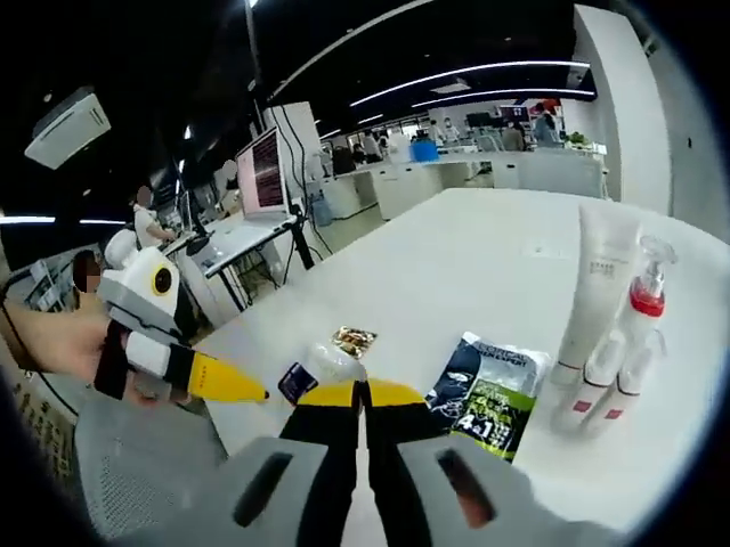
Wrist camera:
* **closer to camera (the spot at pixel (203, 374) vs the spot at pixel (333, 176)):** The spot at pixel (203, 374)
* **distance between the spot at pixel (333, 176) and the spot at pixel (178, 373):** 369.1 cm
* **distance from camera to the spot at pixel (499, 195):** 79.7 cm
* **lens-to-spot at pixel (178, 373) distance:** 10.0 cm
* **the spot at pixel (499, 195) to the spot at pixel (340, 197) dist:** 302.2 cm
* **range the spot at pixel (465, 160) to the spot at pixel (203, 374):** 262.7 cm
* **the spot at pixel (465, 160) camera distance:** 212.4 cm
